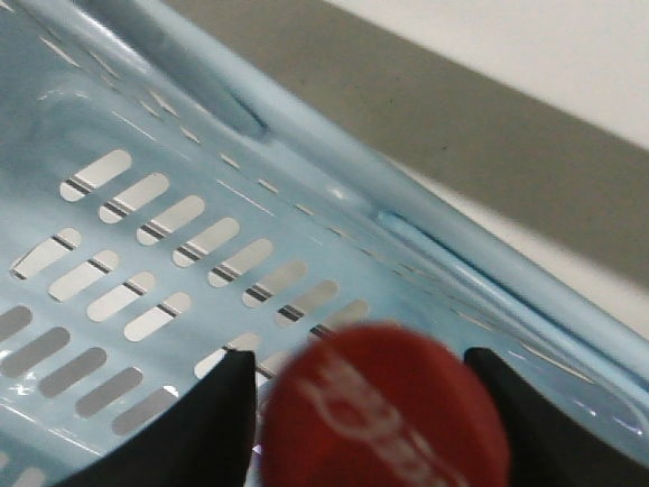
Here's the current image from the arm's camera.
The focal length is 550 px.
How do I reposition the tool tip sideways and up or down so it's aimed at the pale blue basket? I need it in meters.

0.103 metres to the left, 0.051 metres up

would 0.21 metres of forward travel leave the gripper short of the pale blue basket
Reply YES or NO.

NO

